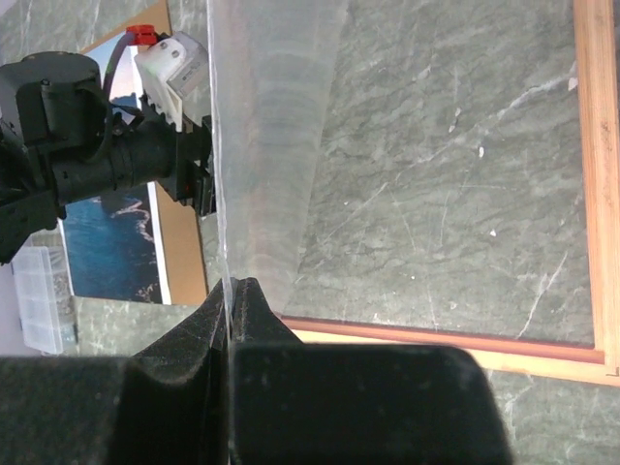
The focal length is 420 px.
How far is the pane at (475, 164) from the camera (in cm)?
34.5
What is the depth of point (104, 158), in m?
0.354
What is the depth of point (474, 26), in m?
0.336
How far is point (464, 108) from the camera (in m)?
0.348
